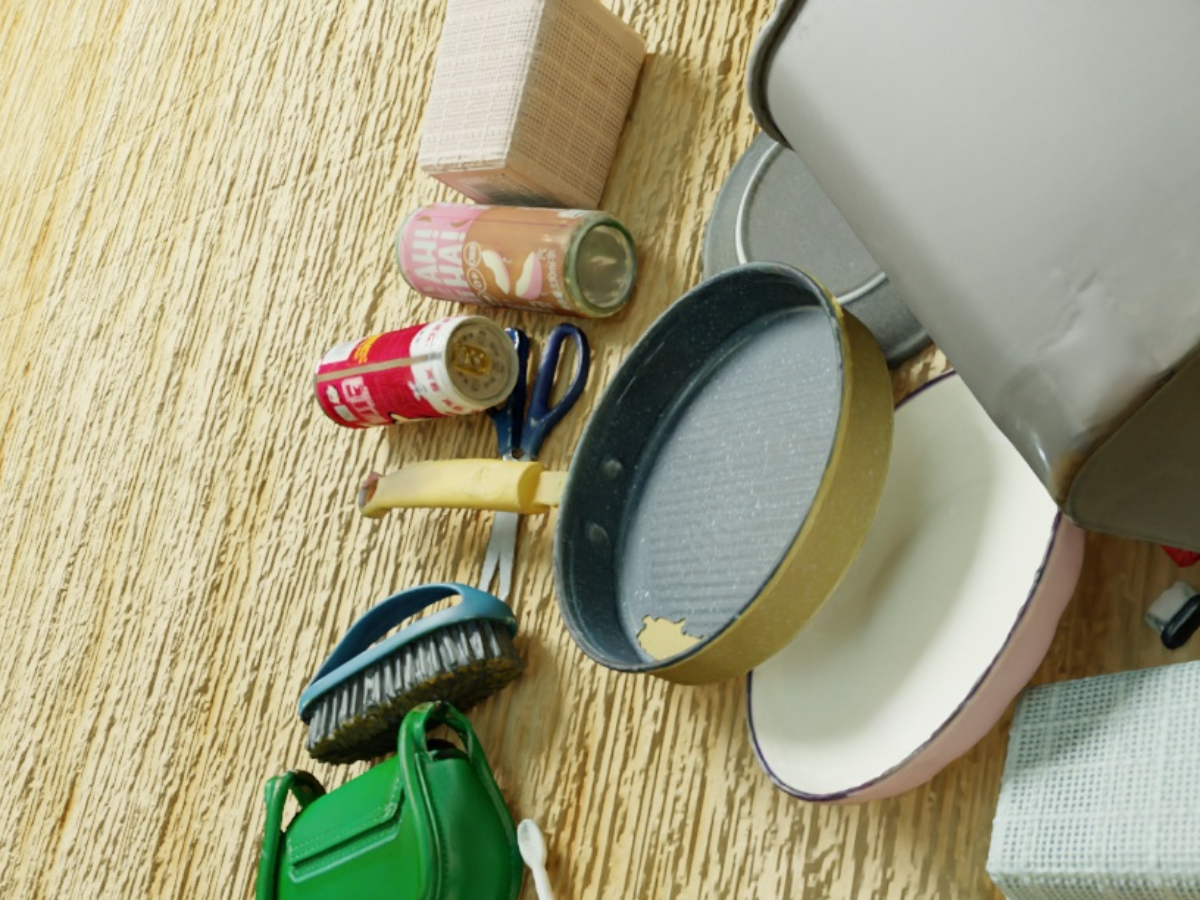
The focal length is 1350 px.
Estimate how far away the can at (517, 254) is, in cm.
76.1
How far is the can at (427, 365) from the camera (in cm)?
76.9
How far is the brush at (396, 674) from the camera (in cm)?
71.9
